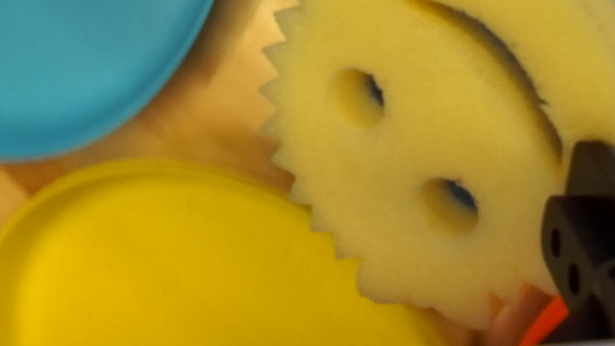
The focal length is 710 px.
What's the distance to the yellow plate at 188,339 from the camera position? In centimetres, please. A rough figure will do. 33cm
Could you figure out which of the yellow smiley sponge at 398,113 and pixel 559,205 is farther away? the yellow smiley sponge at 398,113
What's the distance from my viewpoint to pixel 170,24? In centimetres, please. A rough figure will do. 27cm
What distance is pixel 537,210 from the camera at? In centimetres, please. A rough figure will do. 16cm
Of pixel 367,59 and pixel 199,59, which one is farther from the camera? pixel 199,59
